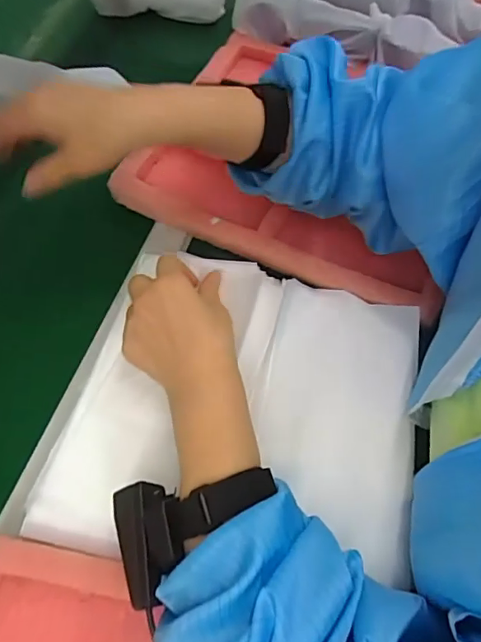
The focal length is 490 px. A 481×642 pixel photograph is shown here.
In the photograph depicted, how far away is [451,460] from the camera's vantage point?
28.3 cm

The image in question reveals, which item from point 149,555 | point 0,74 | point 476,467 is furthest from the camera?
point 0,74

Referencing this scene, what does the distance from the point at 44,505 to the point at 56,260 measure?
0.348 meters

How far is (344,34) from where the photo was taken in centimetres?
51.6

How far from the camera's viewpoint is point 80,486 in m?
0.365

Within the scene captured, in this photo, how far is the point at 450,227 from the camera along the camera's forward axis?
0.326 m

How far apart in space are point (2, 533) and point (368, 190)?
14.46 inches

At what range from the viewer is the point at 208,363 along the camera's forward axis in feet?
1.097

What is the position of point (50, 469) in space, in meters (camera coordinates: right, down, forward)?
(-0.140, 0.109, 0.375)

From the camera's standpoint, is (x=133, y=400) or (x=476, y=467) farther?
(x=133, y=400)

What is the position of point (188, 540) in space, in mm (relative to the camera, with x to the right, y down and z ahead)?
(-31, 131, 304)

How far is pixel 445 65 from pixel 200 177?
0.245 meters

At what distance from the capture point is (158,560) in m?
0.300

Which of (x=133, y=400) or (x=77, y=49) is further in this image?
(x=77, y=49)

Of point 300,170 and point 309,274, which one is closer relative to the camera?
point 300,170

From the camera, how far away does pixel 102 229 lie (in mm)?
631

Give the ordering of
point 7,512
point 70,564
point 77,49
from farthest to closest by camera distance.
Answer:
point 77,49
point 7,512
point 70,564

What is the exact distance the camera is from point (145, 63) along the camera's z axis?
2.280 feet

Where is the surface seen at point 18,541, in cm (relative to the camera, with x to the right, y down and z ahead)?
(-15.1, 14.9, 34.8)

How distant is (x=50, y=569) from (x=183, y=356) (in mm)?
162

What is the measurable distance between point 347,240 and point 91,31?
19.42 inches

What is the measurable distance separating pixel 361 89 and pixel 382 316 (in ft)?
0.591

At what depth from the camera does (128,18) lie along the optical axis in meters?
0.644
